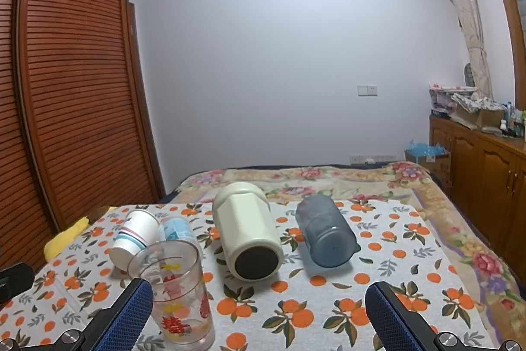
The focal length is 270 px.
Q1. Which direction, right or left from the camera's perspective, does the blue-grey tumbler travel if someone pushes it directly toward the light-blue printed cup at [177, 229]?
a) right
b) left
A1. b

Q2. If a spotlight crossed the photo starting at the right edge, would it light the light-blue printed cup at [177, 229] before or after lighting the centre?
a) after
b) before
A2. a

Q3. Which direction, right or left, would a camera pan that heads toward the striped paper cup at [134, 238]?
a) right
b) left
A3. b

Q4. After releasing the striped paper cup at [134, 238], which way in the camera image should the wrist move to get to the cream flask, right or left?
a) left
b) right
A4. b

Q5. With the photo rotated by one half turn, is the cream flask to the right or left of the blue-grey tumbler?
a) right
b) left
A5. a

